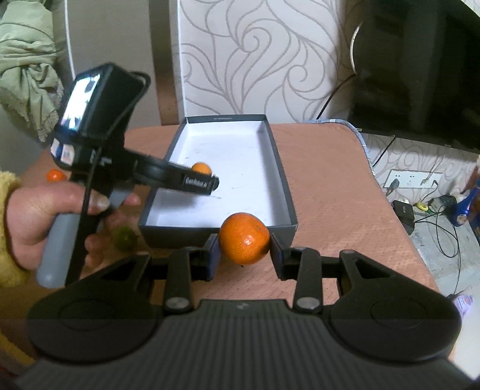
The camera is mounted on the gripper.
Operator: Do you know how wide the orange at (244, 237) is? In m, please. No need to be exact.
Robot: 0.03
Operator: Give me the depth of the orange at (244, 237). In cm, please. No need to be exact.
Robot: 12
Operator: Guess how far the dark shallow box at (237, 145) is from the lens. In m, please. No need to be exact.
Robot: 0.42
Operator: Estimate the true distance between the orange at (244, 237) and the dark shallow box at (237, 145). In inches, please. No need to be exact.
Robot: 12
